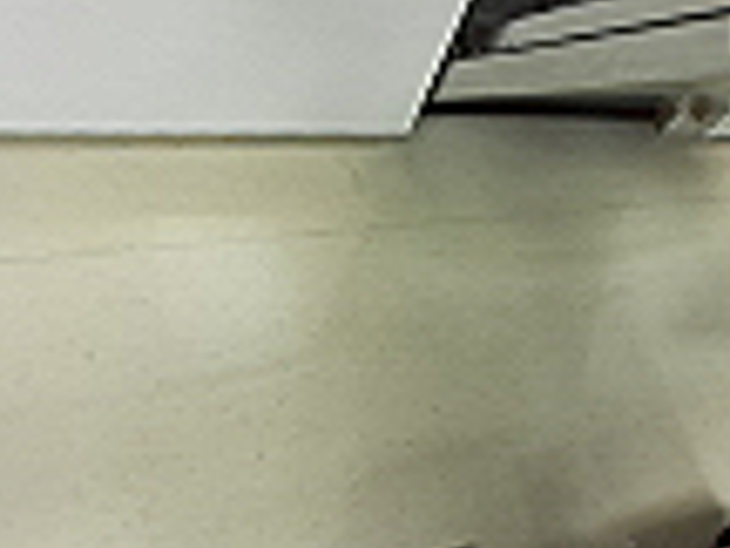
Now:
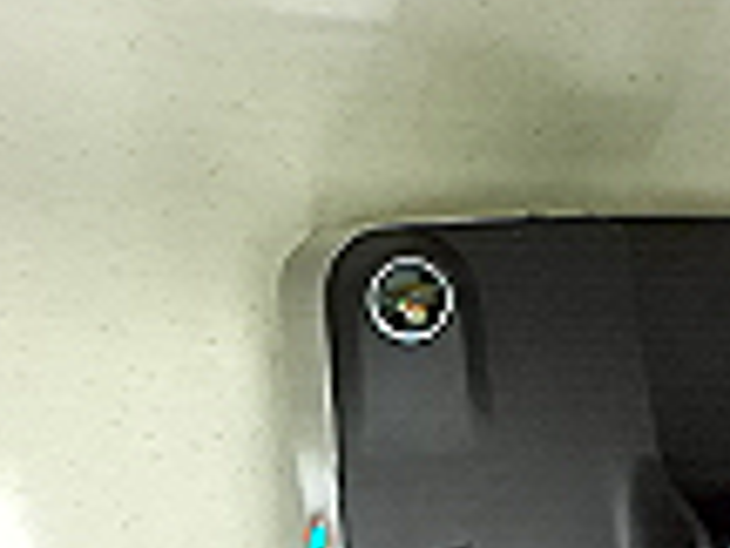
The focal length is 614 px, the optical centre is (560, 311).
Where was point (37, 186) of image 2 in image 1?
out of view
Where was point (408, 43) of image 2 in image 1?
[382, 471]
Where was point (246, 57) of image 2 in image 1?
[242, 541]
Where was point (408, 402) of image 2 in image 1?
out of view
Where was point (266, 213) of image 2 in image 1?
out of view
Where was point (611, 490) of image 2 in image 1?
out of view
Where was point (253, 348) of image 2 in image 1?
out of view
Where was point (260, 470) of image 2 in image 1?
out of view
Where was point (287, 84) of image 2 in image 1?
out of view
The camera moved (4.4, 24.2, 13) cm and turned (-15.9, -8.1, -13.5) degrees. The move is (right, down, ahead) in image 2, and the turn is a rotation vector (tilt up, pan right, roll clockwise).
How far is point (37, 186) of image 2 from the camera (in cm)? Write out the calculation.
Same point in image 1: out of view, so can't triangulate
Estimated depth: about 56.6 cm
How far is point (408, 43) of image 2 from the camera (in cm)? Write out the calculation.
Same point in image 1: (382, 471)
Lens distortion: small
Without the rotation = (382, 471) rotated by (15.9, 8.1, 13.5) degrees = (465, 263)
Parallax in y = 263 - 43 = 220 px
Pixels from centre = 263 - 311 = -48 px
Depth = (focal length * move down - pixels from centre * move ahead) / parallax = (614 * 24.2 - (-48) * 13) / 220 = (14858.8 - (-624)) / 220 = 15482.8 / 220 = 70.4 cm
